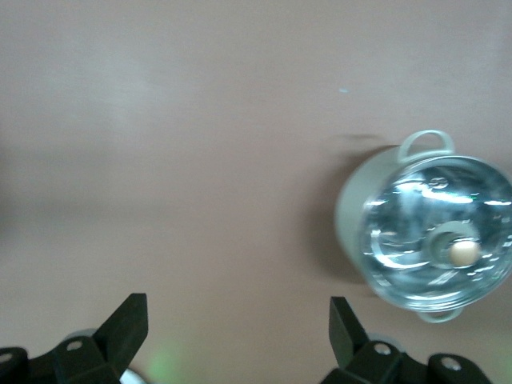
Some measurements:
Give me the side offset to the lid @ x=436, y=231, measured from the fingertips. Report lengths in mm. right 248 mm
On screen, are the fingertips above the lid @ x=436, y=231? no
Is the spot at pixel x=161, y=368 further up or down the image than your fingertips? down
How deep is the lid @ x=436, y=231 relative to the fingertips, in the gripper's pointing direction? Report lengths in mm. about 249 mm
